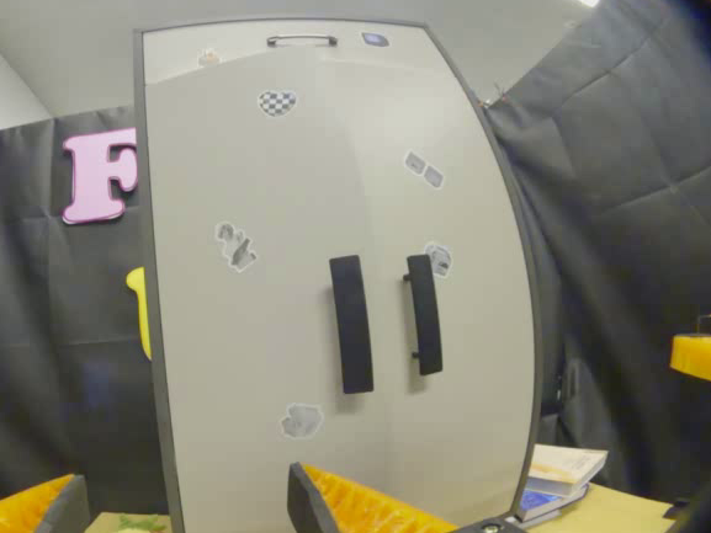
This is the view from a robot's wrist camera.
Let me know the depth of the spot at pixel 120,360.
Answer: Around 0.869 m.
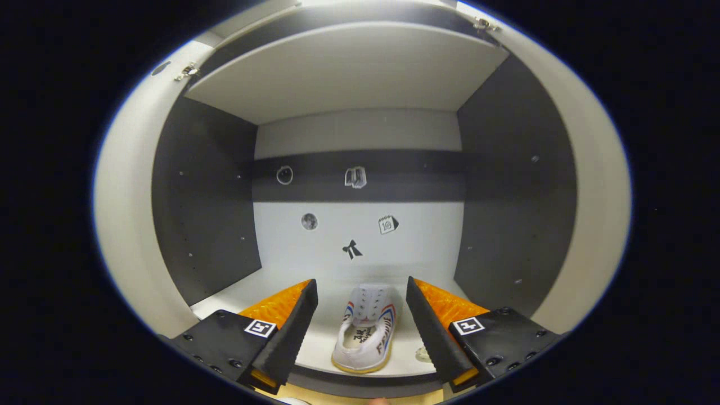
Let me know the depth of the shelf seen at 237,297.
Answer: Around 0.269 m.
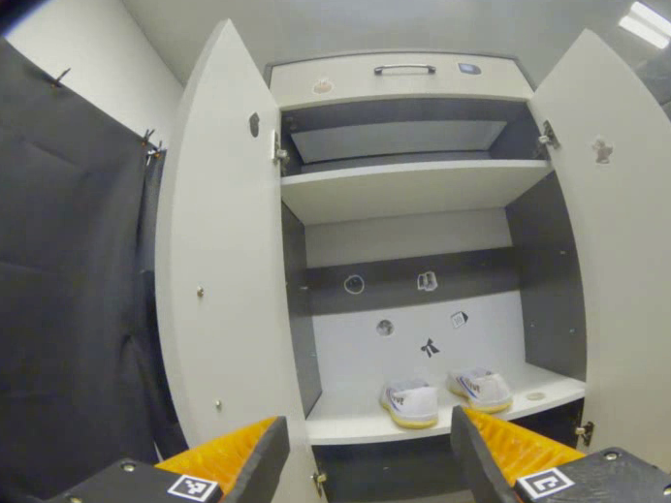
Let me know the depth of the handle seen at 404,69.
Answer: Around 0.549 m.
